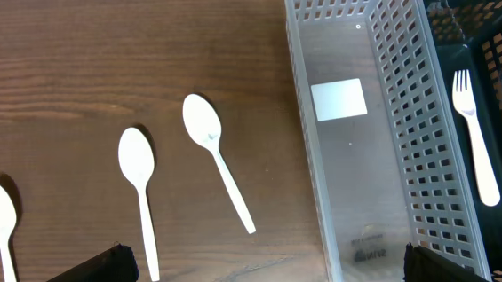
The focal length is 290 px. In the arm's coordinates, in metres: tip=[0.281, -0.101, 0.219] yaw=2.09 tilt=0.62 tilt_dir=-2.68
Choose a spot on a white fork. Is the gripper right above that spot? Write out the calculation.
White fork: pixel (463, 97)
Spot straight below the gripper: (255, 223)
Gap right in the image ≈ 0.241 m
Gap up in the image ≈ 0.150 m
Image right, in the arm's axes = (cos(yaw), sin(yaw)) = (cos(2.09), sin(2.09)) = (-0.496, 0.868)
Image up, in the arm's axes = (-sin(yaw), cos(yaw)) = (-0.868, -0.496)
Move = gap right × image right + gap up × image up = 0.241 × (-0.496, 0.868) + 0.150 × (-0.868, -0.496) = (-0.250, 0.135) m
New position = tip + move = (0.281, -0.101) + (-0.250, 0.135) = (0.031, 0.034) m
Length of the move = √((-0.250)² + 0.135²) = 0.284 m
Lined up (within 0.02 m)? 0.284 ≥ 0.02, so no
